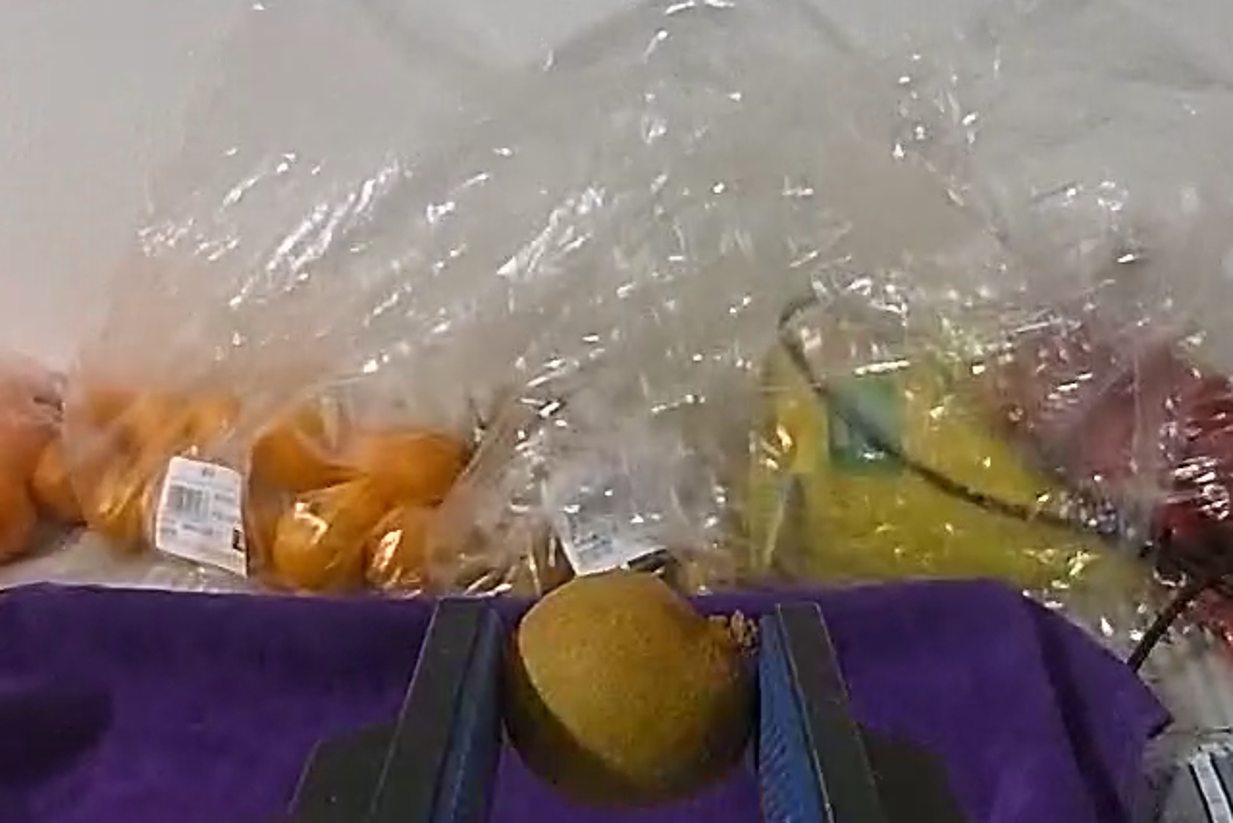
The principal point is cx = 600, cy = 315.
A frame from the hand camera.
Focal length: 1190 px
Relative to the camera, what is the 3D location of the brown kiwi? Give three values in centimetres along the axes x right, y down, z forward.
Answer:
[0.1, 3.2, 10.7]
